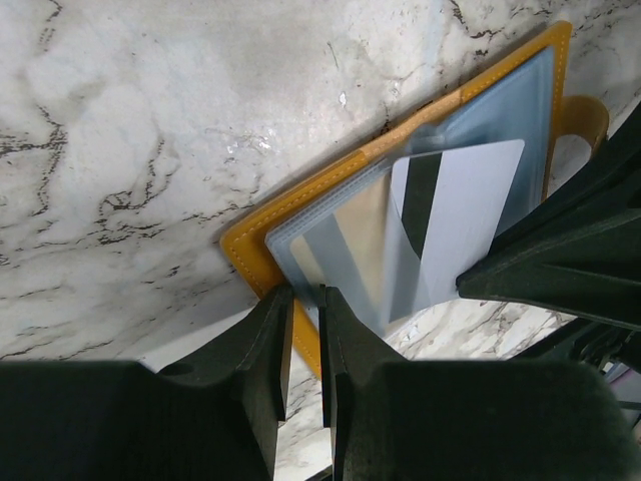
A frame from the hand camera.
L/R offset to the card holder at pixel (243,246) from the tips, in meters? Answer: 0.021 to the left
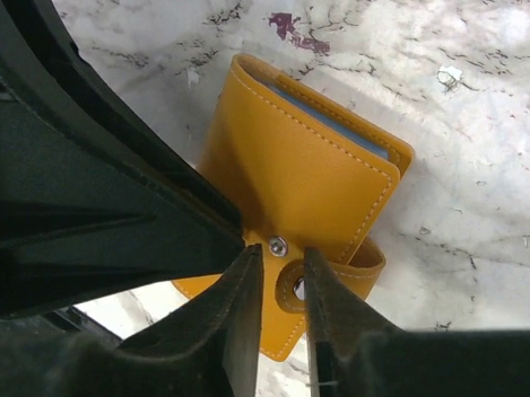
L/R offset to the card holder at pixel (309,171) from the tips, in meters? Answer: 0.009 to the right
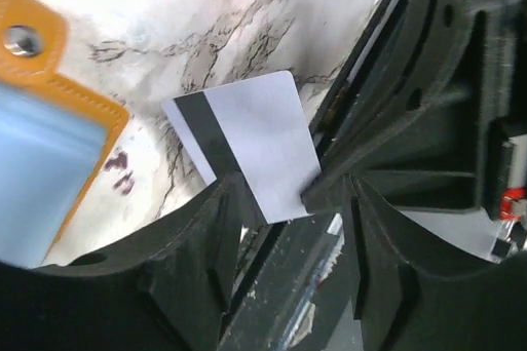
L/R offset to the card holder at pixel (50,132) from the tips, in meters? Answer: 0.085 to the left
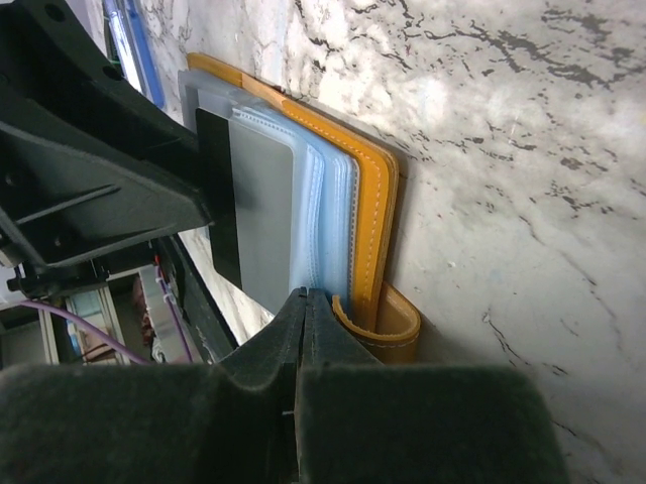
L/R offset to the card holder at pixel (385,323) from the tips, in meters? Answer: 0.024 to the right
